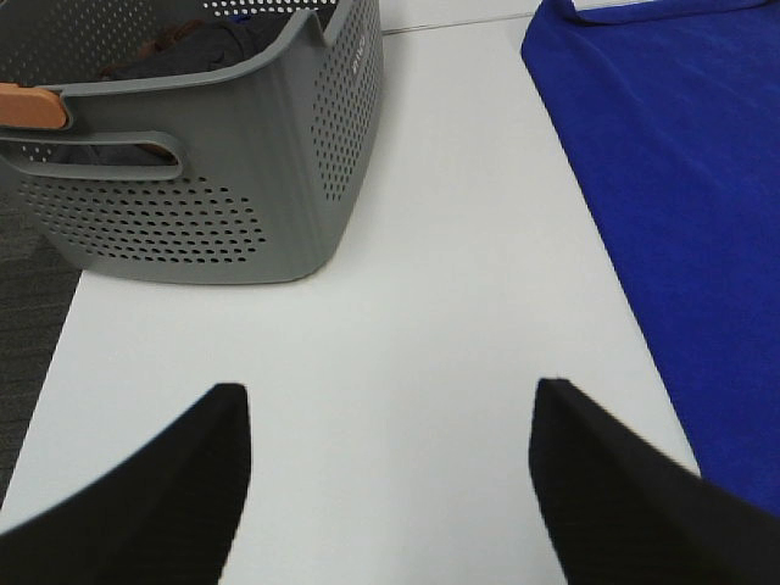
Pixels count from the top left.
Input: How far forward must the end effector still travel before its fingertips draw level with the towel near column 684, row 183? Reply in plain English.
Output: To be level with the towel near column 684, row 183, the gripper must still advance 0.375m.
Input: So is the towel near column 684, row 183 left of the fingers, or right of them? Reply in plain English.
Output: The towel near column 684, row 183 lies to the gripper's right.
